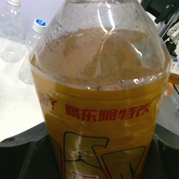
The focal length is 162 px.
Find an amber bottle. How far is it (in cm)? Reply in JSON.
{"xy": [101, 93], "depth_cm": 5.5}
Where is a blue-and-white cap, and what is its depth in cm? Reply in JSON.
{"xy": [40, 25], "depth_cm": 39.0}
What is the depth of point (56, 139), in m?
0.076
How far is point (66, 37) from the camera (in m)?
0.060
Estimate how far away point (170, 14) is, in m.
0.411
